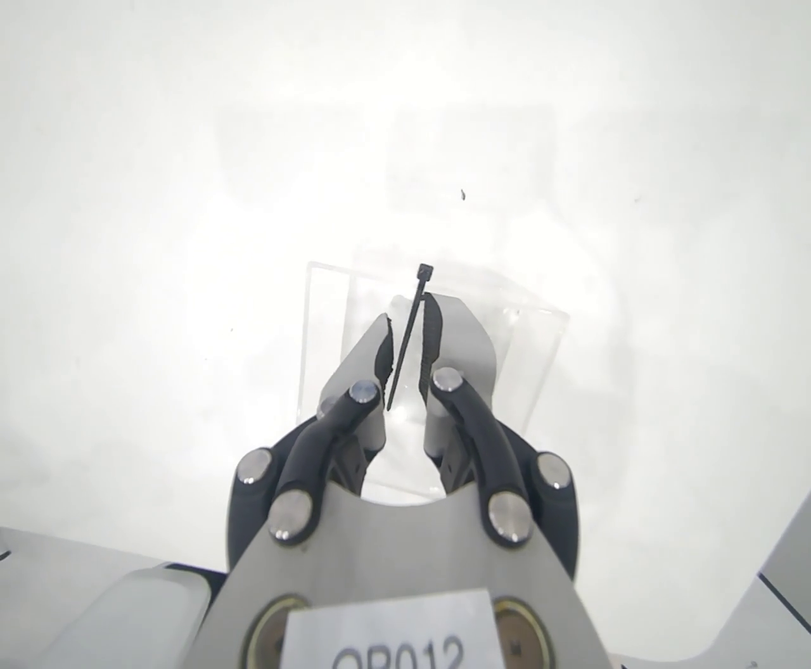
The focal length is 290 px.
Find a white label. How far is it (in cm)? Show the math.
Position in the image: (448, 630)
Edge pixels: (286, 629), (495, 629)
Size in the image = 495 - 286 = 209 px
Physical size: about 3.3 cm
Depth = focal length * physical size / size in the image = 290 * 3.3 / 209 = 4.6 cm
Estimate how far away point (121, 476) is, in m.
0.210
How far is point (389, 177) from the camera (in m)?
0.127
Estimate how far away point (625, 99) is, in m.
0.109
